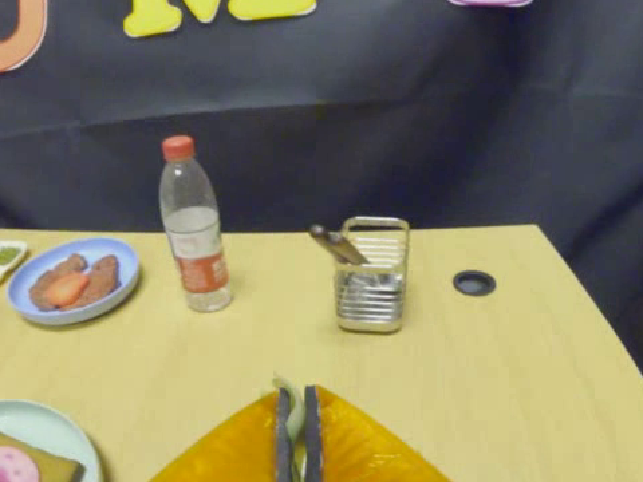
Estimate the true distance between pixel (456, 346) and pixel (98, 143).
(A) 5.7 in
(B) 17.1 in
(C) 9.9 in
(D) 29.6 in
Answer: (D)
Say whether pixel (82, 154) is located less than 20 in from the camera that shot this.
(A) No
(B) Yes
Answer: (A)
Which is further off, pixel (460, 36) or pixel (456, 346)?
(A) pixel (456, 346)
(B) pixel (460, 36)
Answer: (B)
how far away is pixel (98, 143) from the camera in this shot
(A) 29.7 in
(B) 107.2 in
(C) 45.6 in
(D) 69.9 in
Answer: (A)
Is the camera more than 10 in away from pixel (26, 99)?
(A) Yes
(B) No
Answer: (A)
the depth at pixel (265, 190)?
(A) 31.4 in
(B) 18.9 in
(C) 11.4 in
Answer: (A)
